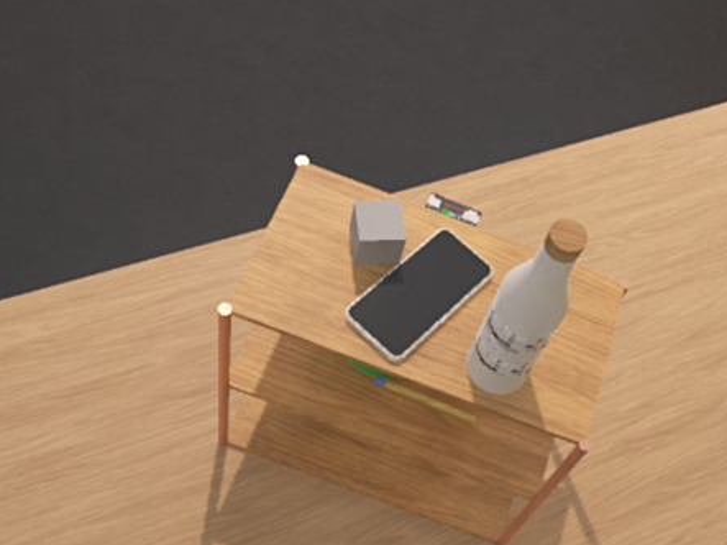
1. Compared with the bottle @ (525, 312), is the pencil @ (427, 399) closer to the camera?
no
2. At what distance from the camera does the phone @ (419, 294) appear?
It's about 0.956 metres away.
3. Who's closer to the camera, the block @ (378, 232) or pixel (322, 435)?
Going with the block @ (378, 232).
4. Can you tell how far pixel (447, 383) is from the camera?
Its depth is about 0.920 metres.
